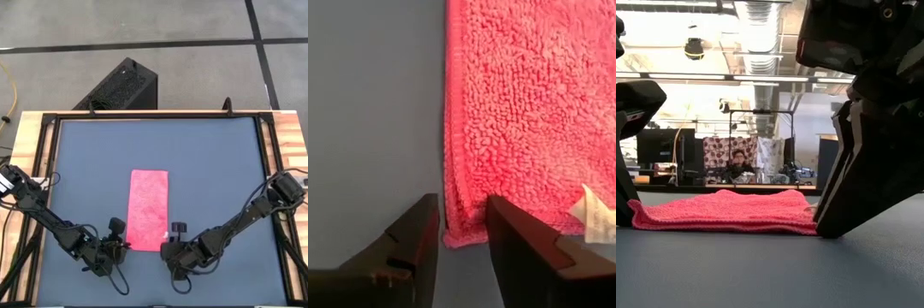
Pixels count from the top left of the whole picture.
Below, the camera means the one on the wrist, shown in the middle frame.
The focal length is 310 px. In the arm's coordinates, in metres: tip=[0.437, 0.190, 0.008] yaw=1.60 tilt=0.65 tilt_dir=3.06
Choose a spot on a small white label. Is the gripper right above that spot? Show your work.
Small white label: at (607, 220)
Spot straight below the gripper: (461, 210)
Gap right in the image ≈ 0.056 m
Gap up in the image ≈ -0.004 m
Image right, in the arm's axes = (cos(yaw), sin(yaw)) = (cos(1.60), sin(1.60)) = (-0.029, 1.000)
Image up, in the arm's axes = (-sin(yaw), cos(yaw)) = (-1.000, -0.029)
Move = gap right · image right + gap up · image up = 0.056 · (-0.029, 1.000) + (-0.004) · (-1.000, -0.029) = (0.002, 0.056) m
New position = tip + move = (0.437, 0.190) + (0.002, 0.056) = (0.439, 0.246) m
Distance to move = √(0.002² + 0.056²) = 0.056 m
Lined up (within 0.02 m)? 0.056 ≥ 0.02, so no
